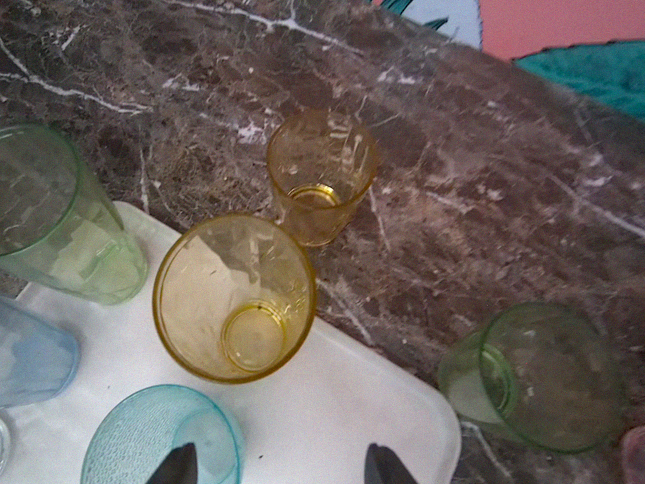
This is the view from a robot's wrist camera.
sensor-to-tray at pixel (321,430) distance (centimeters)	27.6
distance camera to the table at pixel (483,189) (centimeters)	38.6
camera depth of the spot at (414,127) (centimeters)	40.9
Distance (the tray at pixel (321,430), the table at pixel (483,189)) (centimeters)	27.5
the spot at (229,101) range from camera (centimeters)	39.9
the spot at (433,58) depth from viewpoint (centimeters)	45.1
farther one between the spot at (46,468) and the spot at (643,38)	spot at (643,38)
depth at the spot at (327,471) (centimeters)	26.4
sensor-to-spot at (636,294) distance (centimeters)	35.9
